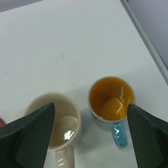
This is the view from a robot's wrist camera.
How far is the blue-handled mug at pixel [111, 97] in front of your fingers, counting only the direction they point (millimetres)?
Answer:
142
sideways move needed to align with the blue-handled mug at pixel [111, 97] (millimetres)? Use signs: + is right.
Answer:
45
